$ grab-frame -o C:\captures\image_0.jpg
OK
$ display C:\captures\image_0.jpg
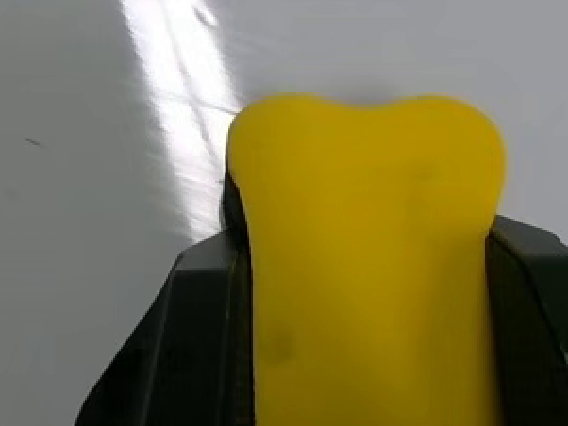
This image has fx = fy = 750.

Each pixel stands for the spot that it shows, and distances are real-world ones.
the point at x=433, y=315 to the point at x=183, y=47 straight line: 6.0 cm
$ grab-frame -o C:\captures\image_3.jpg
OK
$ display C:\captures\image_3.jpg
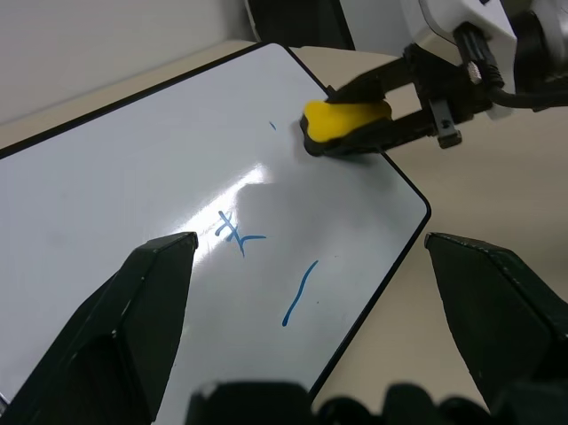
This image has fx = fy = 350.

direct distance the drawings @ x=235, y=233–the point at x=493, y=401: 16.2 cm
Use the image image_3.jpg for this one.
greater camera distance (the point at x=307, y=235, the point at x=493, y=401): the point at x=307, y=235
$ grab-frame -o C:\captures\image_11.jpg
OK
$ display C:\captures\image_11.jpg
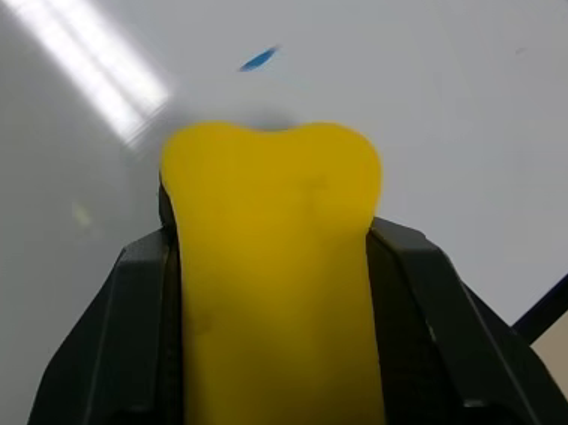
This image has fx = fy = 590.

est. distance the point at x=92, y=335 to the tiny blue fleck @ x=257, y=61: 7.3 cm
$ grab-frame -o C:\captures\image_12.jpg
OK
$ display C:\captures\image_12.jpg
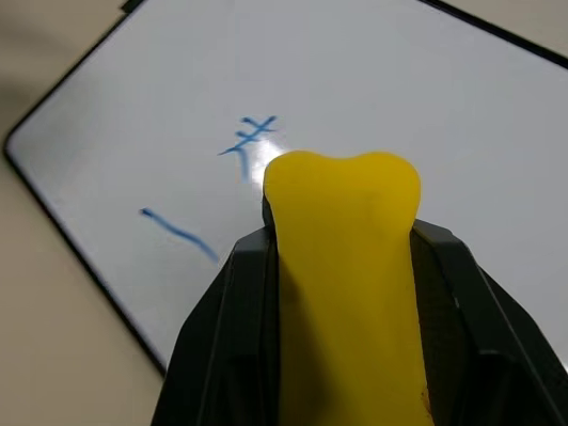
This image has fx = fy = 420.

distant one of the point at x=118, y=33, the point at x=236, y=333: the point at x=118, y=33
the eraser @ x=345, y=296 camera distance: 8.7 cm
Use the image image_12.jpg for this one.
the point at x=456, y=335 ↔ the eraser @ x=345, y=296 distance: 2.6 cm
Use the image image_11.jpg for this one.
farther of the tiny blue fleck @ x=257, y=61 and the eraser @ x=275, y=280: the tiny blue fleck
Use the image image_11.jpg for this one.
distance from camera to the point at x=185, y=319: 8.1 cm
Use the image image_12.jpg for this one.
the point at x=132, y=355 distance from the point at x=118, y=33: 17.5 cm
